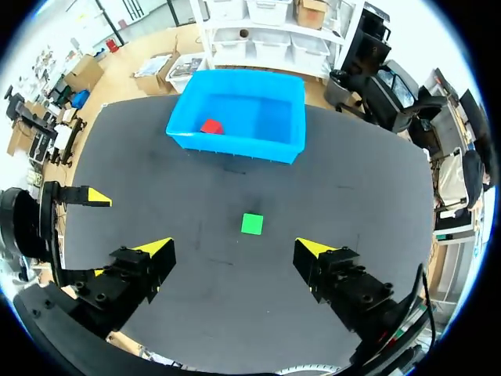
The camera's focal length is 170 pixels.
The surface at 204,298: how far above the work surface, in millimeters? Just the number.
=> 0
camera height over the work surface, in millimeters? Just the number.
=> 278
